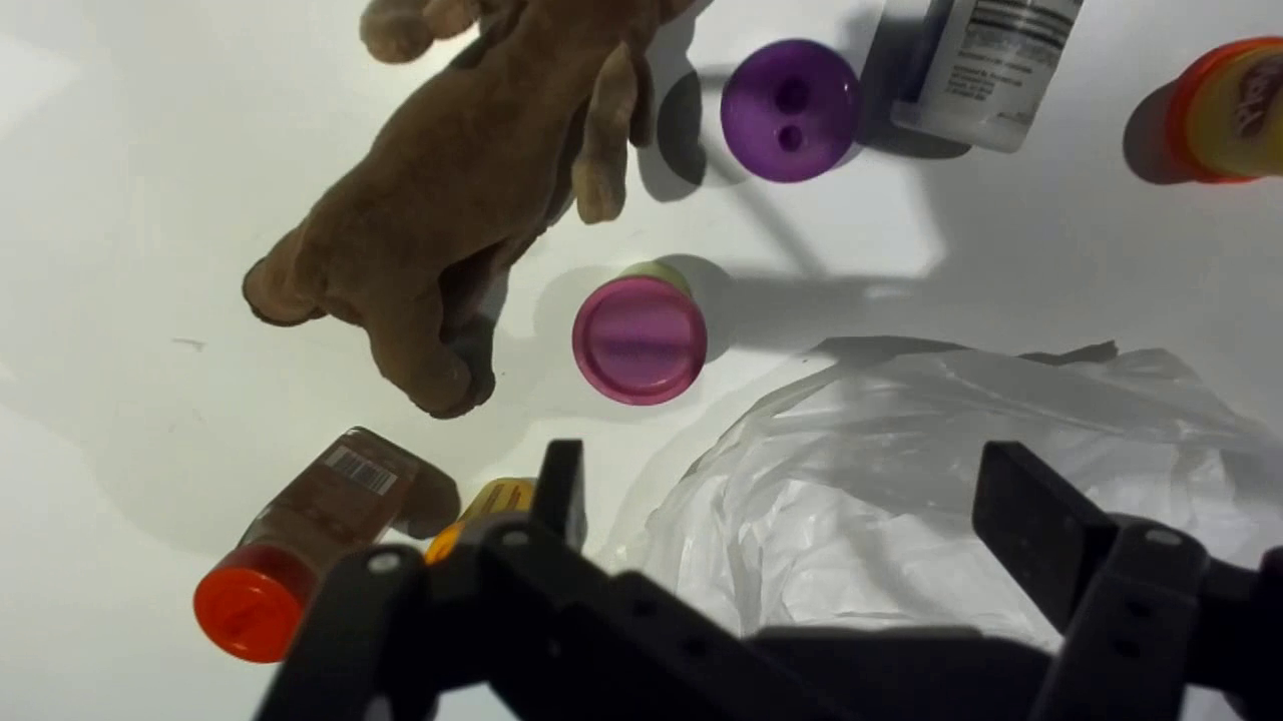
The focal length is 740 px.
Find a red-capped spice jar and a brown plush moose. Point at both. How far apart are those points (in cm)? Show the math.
Red-capped spice jar: pixel (332, 512), depth ≈ 30.2 cm
Brown plush moose: pixel (514, 128), depth ≈ 25.3 cm
Offset in the image plane ≈ 16.5 cm
Depth offset = 30.2 − 25.3 = 4.9 cm
Total distance = √(offset in the image plane² + depth offset²) = √(16.5² + 4.9²) = 17.2 cm
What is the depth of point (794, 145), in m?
0.240
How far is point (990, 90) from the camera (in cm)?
23.7
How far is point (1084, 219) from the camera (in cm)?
29.5
